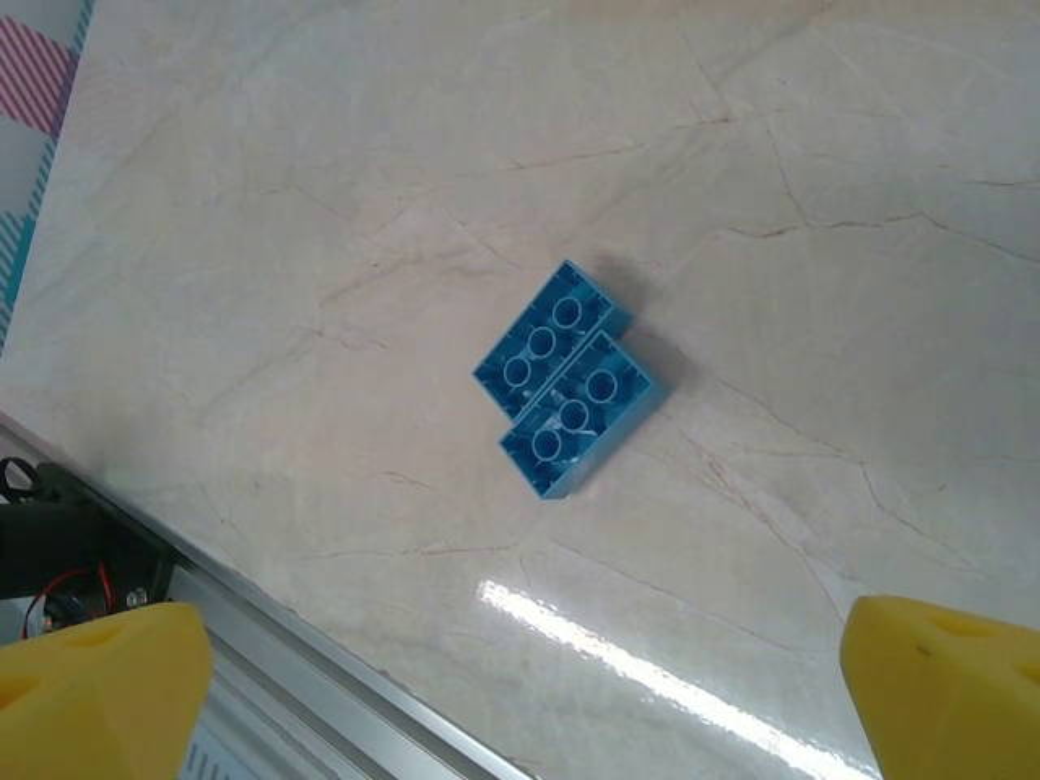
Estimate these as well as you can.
Report the longest visible dimension of the blue brick @ (605, 394). Give it in mm. A rough figure will do. Digits only.

63

Check whether the width of the blue brick @ (605, 394) is under 20 mm.

No.

